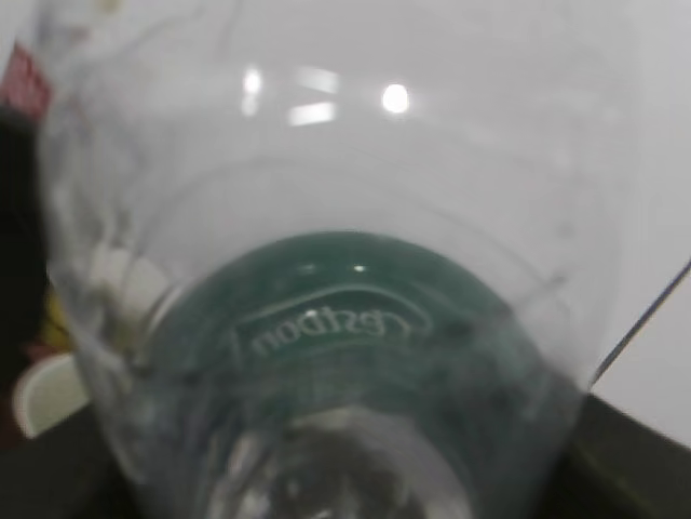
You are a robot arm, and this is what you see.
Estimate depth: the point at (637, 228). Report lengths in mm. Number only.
379
